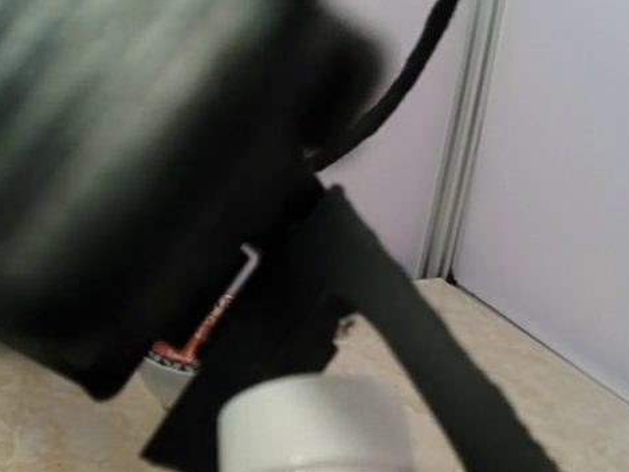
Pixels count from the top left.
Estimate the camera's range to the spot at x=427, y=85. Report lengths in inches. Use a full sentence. The spot at x=427, y=85 lies at roughly 33.1 in from the camera.
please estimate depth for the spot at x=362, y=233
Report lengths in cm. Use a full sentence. From the viewpoint of this photo, the spot at x=362, y=233 is 13.5 cm away.
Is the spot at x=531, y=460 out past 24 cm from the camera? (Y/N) N
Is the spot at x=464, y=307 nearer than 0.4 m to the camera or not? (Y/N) N
